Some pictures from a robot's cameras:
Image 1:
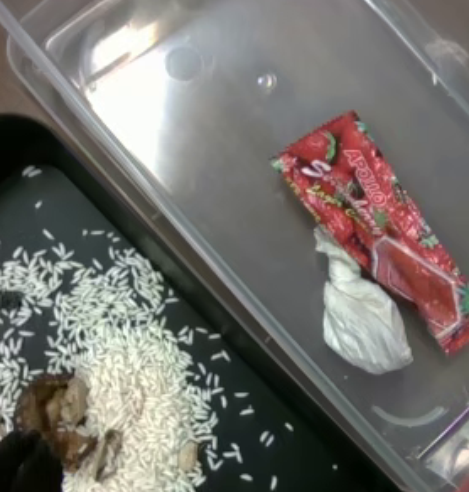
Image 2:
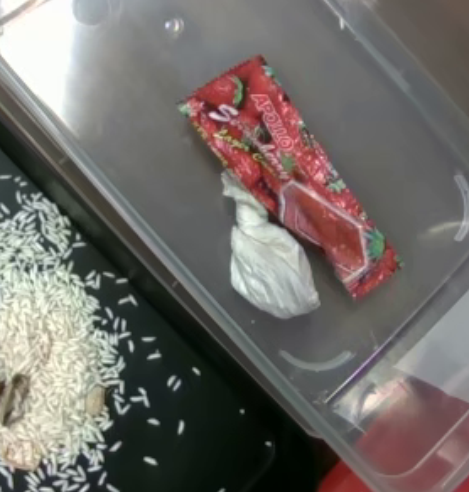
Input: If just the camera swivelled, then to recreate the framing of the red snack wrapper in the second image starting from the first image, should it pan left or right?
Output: right
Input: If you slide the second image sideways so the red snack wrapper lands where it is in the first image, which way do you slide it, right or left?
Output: right
